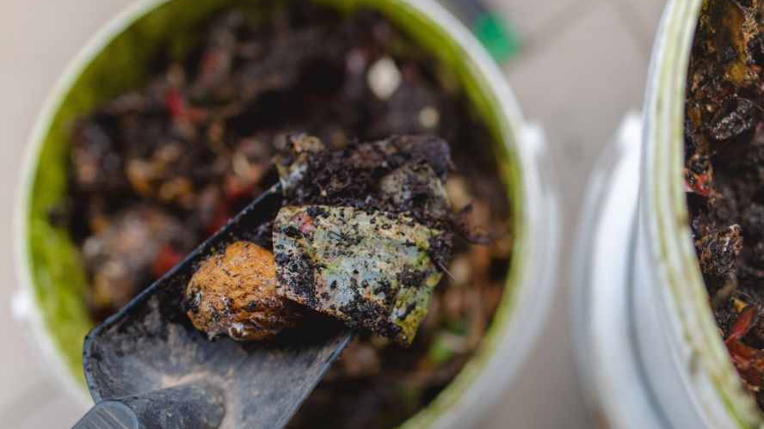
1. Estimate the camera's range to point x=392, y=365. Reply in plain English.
From where the picture was taken, point x=392, y=365 is about 53.5 cm away.
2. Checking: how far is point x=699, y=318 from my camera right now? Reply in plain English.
From where the picture was taken, point x=699, y=318 is about 30.6 cm away.
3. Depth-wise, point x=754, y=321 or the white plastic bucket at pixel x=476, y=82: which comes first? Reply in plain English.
Between point x=754, y=321 and the white plastic bucket at pixel x=476, y=82, the one closer to the camera is point x=754, y=321.
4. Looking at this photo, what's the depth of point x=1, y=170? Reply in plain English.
Point x=1, y=170 is at a depth of 65.1 cm.
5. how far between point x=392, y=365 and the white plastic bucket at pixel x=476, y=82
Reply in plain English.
The distance from point x=392, y=365 to the white plastic bucket at pixel x=476, y=82 is 15.5 cm.
